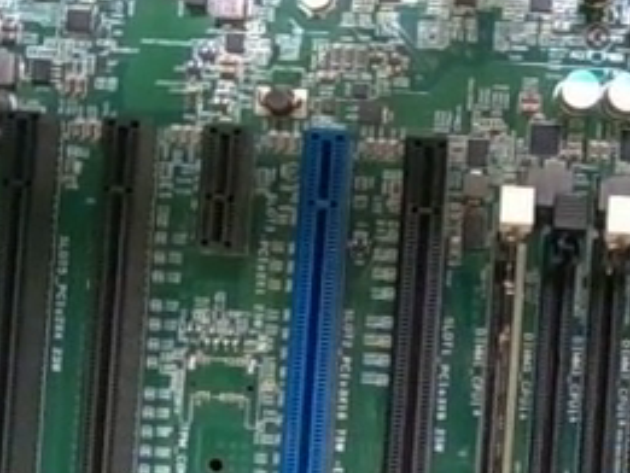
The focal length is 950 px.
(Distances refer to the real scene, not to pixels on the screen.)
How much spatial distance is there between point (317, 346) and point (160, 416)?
3.8 centimetres

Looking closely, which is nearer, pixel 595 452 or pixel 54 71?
pixel 595 452

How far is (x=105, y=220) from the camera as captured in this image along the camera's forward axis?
8.02 inches

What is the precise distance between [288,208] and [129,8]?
0.054m

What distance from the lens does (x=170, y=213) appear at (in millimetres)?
206

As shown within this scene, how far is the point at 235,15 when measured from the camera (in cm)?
20.6

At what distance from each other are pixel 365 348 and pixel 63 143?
0.252ft

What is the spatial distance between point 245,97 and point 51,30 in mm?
44

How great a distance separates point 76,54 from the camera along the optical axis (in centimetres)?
21.1

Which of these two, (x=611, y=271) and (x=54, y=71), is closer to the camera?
(x=611, y=271)

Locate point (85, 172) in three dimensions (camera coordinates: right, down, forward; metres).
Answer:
(-0.047, -0.013, 0.209)

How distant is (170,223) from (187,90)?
0.093 feet

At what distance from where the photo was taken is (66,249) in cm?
20.8

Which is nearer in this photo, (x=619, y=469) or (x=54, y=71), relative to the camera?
(x=619, y=469)

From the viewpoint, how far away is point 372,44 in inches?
7.98

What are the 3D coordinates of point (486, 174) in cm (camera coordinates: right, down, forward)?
(3.6, -1.3, 19.6)

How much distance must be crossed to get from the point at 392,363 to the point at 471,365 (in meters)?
0.017

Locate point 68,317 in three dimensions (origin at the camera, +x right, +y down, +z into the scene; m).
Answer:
(-0.051, 0.017, 0.207)

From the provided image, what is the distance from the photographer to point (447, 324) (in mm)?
196

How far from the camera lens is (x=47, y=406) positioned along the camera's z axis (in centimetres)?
20.5

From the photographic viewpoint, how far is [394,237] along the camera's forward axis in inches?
7.82
